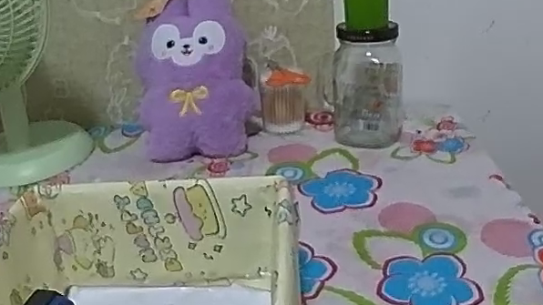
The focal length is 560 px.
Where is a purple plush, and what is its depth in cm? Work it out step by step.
Location: (199, 102)
Edges: (143, 86), (242, 65)
Apparent size = sqrt((242 - 143)^2 + (86 - 65)^2) = 101 px
True size ≈ 12.3 cm
Distance = focal length * true size / apparent size = 560 * 12.3 / 101 = 68.2 cm
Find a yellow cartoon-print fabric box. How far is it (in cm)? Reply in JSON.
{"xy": [62, 238], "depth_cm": 39.7}
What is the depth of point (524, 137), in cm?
83.4
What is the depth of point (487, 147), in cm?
83.7
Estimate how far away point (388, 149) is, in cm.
65.8
